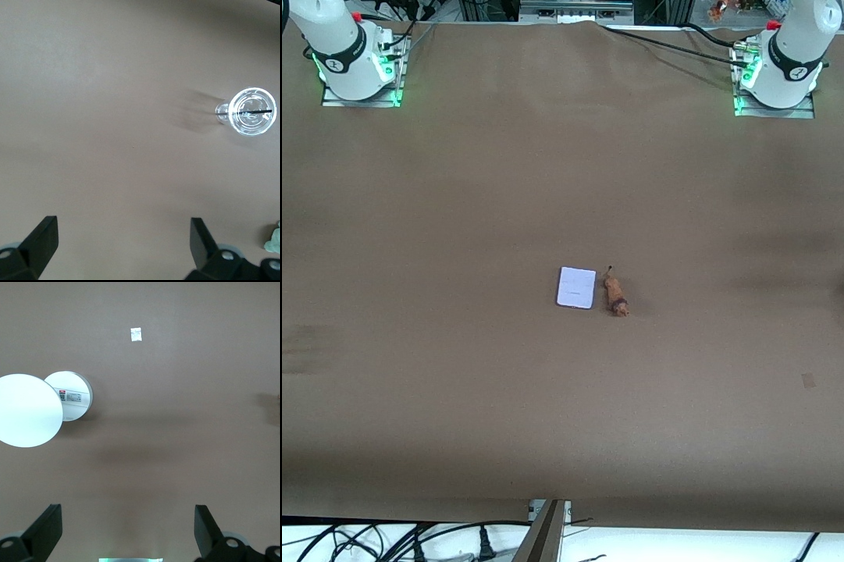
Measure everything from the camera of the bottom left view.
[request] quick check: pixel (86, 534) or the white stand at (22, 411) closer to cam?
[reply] the white stand at (22, 411)
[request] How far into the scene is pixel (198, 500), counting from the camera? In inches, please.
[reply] 25.4 in
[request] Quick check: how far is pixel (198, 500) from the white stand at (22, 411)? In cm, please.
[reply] 51.7 cm
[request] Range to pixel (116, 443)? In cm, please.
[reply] 59.9 cm
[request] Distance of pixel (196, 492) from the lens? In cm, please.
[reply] 63.9 cm
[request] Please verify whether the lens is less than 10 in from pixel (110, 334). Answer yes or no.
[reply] no
